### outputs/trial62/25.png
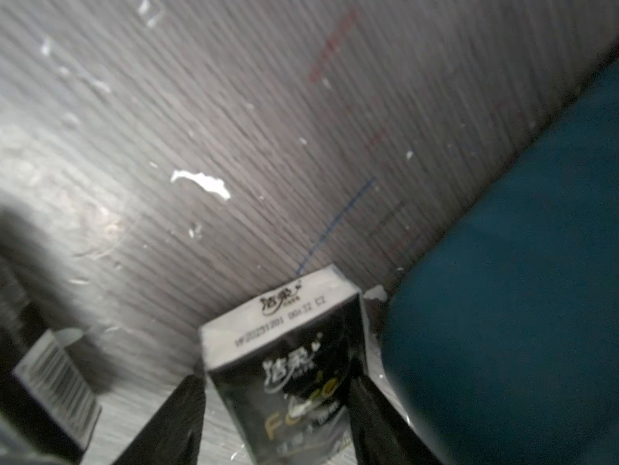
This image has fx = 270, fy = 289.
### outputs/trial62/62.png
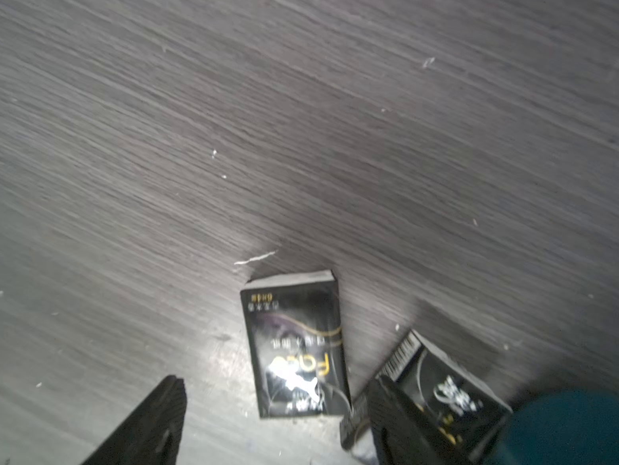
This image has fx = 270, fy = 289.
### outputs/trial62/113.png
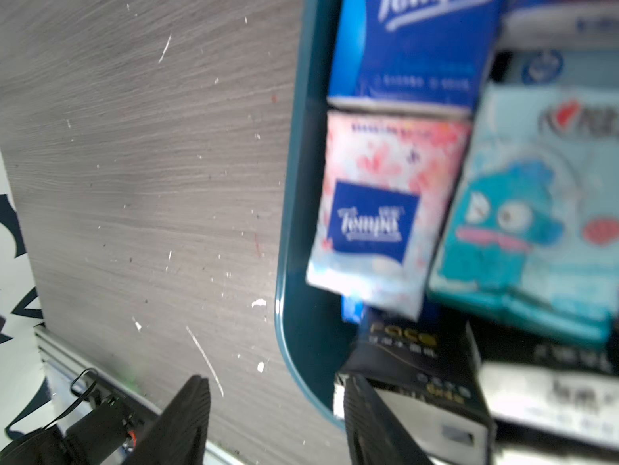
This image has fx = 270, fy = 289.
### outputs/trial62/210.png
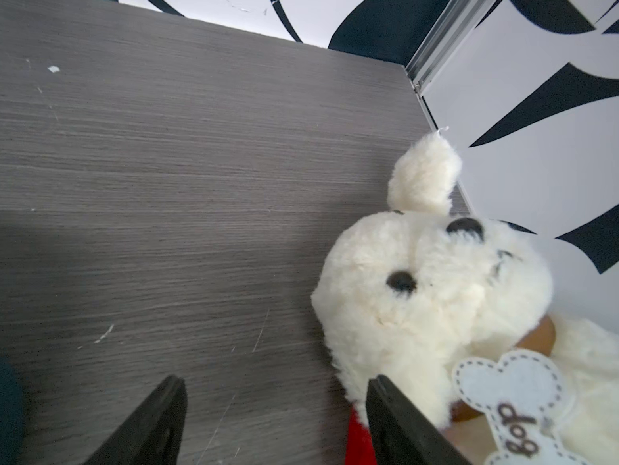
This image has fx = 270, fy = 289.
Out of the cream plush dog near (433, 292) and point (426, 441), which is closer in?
Looks like point (426, 441).
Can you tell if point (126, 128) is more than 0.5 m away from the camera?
No
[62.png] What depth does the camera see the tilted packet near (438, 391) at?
That's 0.129 m.
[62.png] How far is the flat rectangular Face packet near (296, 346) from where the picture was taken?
Depth: 0.126 m.
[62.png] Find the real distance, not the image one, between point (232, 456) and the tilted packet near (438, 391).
Around 0.123 m.
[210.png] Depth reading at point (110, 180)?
The depth is 0.182 m.
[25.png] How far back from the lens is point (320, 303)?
Approximately 0.080 m.
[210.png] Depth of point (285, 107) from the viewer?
About 0.282 m from the camera.
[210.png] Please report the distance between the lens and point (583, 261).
It's about 0.296 m away.
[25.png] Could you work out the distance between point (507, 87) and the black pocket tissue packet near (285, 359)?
Close to 0.105 m.
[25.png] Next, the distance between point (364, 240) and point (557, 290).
Roughly 0.048 m.
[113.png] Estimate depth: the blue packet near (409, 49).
Approximately 0.095 m.
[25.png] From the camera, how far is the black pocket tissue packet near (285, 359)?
The black pocket tissue packet near (285, 359) sits about 0.075 m away.
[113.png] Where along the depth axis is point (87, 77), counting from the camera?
It's 0.269 m away.
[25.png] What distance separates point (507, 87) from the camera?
Its depth is about 0.093 m.
